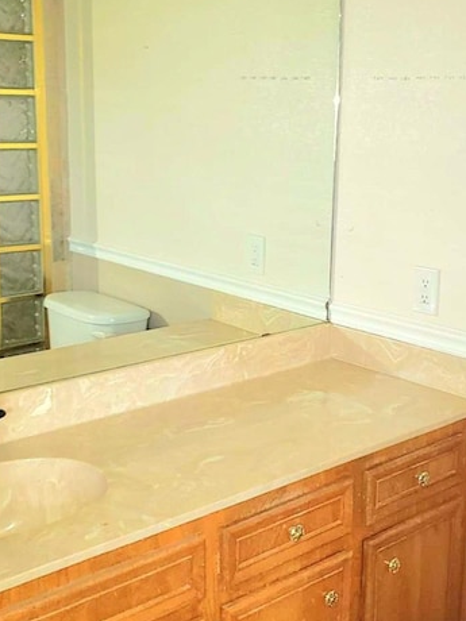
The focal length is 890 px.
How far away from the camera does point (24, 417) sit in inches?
77.9

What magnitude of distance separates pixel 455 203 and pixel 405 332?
1.25ft

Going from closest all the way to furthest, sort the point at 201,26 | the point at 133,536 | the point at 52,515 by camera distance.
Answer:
the point at 133,536 < the point at 52,515 < the point at 201,26

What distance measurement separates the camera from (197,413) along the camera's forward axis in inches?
84.9

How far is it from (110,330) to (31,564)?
0.81 m

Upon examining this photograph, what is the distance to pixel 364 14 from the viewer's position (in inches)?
92.6

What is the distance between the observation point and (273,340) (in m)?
2.46

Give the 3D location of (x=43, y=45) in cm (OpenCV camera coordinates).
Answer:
(-40, -57, 194)

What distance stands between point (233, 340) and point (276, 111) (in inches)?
25.5

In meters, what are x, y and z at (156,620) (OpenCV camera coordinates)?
(-0.14, 0.57, 1.64)

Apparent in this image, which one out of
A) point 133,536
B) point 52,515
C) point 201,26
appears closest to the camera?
point 133,536

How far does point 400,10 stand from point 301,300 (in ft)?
2.71

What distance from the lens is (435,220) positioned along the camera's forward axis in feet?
7.37

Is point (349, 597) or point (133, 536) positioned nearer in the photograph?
point (133, 536)

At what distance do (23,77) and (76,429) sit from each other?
78 cm

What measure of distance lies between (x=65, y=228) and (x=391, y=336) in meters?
0.92

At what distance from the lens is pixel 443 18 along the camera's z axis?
2.15 meters

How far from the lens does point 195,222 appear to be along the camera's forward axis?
240cm

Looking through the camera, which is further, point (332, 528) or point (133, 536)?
point (332, 528)

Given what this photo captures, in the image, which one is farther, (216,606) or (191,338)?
(191,338)

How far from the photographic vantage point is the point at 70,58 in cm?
200

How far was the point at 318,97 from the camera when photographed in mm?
2460

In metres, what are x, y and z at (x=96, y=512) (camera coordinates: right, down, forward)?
(-0.25, 0.37, 1.63)
